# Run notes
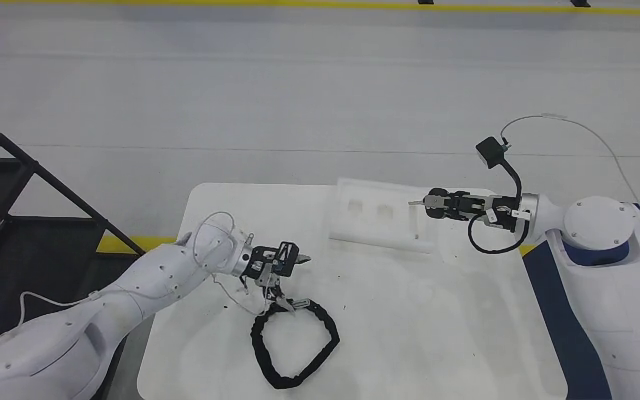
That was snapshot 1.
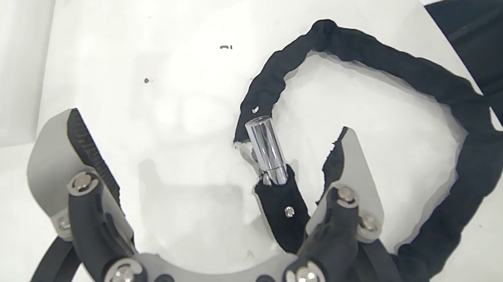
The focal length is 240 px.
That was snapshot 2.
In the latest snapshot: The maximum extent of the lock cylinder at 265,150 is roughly 5cm.
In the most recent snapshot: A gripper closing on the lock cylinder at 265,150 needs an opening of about 2cm.
